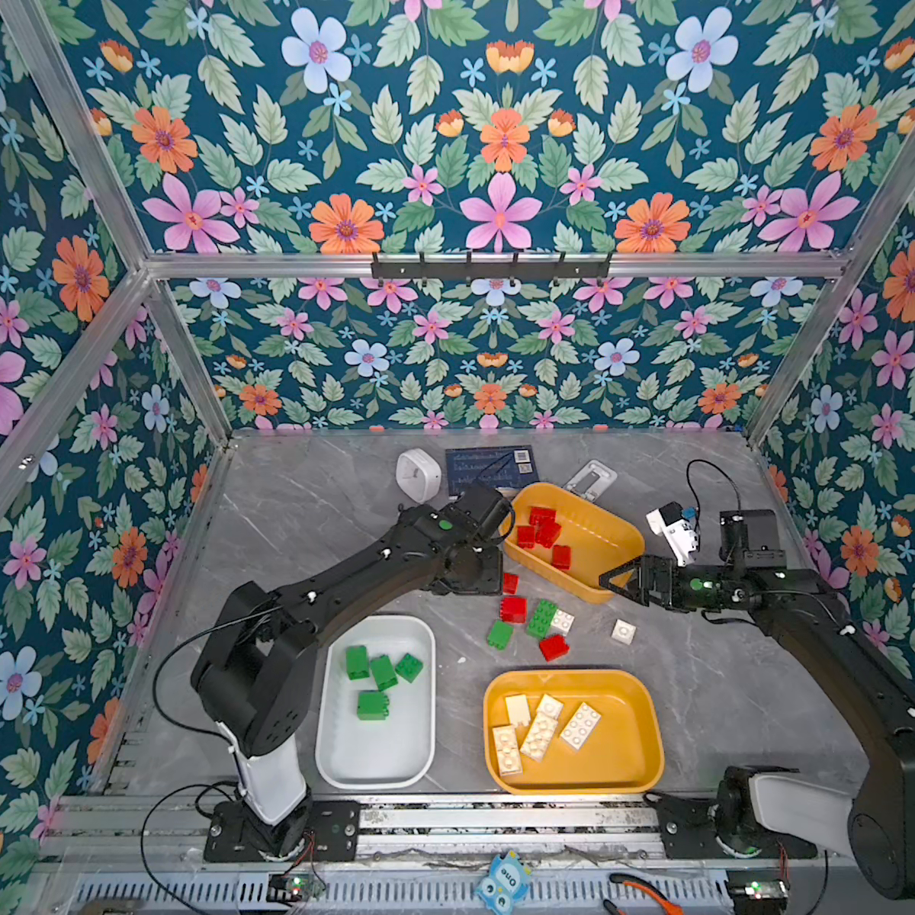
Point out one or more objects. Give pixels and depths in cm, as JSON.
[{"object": "small white lego brick", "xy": [519, 711], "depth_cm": 84.0}, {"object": "white wide lego brick", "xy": [583, 722], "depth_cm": 82.2}, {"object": "green lego brick", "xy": [409, 666], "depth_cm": 87.8}, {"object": "cream long lego brick", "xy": [507, 745], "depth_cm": 81.3}, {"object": "large green lego plate", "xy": [546, 611], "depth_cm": 94.2}, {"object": "red lego brick", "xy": [553, 647], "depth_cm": 91.1}]
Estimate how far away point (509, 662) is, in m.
0.904
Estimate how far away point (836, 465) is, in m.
1.011
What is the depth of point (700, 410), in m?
1.222
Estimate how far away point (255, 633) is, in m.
0.519
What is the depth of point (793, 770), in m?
0.664
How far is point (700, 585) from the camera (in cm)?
71.4
